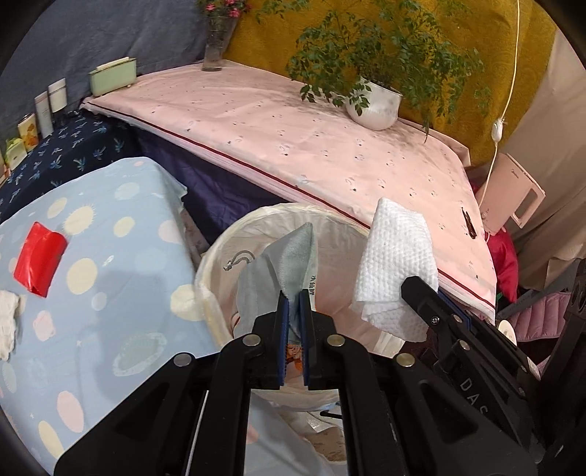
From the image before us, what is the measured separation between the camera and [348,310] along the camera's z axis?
0.37 meters

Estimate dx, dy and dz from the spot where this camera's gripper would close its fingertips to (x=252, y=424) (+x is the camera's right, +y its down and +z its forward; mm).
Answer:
(-37, 132, 17)

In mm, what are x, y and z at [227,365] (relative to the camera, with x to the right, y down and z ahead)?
(-21, 42, 63)

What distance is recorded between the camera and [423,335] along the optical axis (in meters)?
0.13

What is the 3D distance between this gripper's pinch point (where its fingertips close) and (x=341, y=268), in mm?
246

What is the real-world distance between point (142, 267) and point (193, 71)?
951 mm

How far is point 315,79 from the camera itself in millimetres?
467

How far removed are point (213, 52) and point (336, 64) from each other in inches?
25.76

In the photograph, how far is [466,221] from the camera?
1.306 feet

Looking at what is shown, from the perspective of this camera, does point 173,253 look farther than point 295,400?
Yes

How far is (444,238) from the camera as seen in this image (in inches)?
12.80

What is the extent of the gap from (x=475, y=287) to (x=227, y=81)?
0.91 meters

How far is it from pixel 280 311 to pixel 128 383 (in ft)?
0.62

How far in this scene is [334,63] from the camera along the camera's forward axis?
0.43m

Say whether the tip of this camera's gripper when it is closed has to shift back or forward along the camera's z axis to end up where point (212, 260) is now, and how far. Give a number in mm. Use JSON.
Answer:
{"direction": "forward", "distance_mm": 99}

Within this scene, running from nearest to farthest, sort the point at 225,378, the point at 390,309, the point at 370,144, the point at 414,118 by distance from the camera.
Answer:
the point at 225,378 → the point at 390,309 → the point at 370,144 → the point at 414,118

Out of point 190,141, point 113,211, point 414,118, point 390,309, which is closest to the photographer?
point 390,309

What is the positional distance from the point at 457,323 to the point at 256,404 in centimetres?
17.7

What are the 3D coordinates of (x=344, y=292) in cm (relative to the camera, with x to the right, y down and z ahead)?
(8.8, 9.4, 37.4)

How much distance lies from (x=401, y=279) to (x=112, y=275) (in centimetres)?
29.3

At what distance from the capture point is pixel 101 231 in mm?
227

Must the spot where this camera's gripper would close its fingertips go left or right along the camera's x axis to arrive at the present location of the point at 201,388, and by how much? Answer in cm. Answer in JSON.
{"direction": "left", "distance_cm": 3.2}

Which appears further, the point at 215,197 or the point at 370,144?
the point at 215,197

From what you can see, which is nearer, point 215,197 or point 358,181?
point 358,181

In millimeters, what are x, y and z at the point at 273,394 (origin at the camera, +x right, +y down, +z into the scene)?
(-18, 133, 156)

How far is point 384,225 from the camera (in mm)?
162

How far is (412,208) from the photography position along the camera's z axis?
0.35 metres
